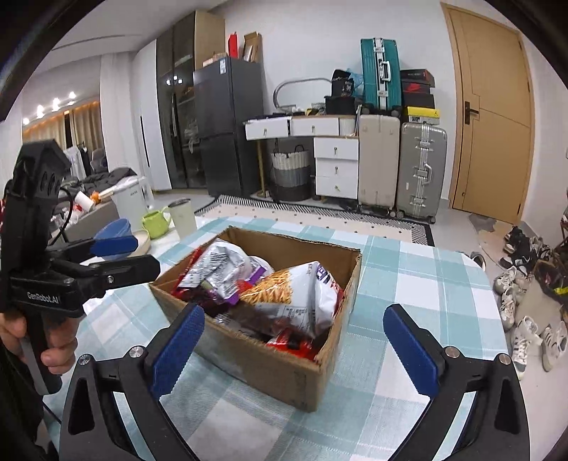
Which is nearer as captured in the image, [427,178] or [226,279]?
[226,279]

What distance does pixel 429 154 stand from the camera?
5.021ft

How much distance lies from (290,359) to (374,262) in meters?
0.348

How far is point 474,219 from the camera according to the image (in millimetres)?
1995

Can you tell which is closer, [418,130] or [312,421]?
[312,421]

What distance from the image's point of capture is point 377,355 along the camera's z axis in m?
0.263

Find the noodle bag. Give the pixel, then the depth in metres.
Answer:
(294, 294), 0.181 metres

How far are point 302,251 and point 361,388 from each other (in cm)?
20.6

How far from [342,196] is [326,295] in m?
2.111

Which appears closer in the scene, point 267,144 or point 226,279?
point 226,279

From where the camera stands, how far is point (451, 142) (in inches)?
80.25

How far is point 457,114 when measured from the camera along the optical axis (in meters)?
1.808

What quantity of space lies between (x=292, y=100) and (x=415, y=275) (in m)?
2.727

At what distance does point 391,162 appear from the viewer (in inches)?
68.32

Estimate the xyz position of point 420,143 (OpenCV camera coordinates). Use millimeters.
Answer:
(1101, -904, 1525)

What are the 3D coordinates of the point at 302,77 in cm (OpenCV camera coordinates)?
(10.1, -209.5, 210.6)

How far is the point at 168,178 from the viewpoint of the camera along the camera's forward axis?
10.453 ft

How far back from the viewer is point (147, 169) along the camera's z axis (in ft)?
10.200
